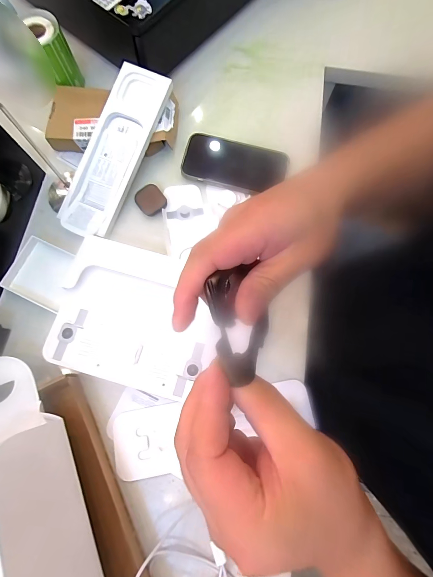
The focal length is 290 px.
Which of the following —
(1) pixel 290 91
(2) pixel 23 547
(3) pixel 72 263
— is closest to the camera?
(2) pixel 23 547

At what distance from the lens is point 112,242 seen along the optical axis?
0.358 meters

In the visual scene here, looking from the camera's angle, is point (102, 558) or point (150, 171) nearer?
point (102, 558)

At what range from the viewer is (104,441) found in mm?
325

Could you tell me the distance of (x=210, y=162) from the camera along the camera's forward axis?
1.407 ft

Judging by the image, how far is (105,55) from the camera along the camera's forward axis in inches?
16.54

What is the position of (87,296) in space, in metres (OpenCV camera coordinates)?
(-0.154, 0.010, 0.347)

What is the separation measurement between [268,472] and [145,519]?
0.258 meters

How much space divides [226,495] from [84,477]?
0.237 metres

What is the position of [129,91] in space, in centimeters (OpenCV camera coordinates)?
(-11.3, -25.7, 37.6)

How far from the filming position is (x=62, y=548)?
0.784 ft

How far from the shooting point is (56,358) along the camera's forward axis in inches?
12.99

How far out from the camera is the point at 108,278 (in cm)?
34.8

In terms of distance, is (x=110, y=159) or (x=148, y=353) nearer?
(x=148, y=353)

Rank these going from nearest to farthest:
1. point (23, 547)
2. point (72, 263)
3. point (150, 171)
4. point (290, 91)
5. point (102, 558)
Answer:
1. point (23, 547)
2. point (102, 558)
3. point (72, 263)
4. point (150, 171)
5. point (290, 91)

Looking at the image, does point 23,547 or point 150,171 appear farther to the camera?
point 150,171

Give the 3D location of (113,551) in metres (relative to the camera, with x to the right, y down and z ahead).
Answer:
(-0.098, 0.250, 0.276)

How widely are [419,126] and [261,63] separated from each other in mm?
312

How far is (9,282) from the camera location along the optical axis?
1.146 feet

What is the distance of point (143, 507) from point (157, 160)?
0.431 m

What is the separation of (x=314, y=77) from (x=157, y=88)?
0.246 metres

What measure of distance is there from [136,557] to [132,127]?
1.598 ft

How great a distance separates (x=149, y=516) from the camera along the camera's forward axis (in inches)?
12.57
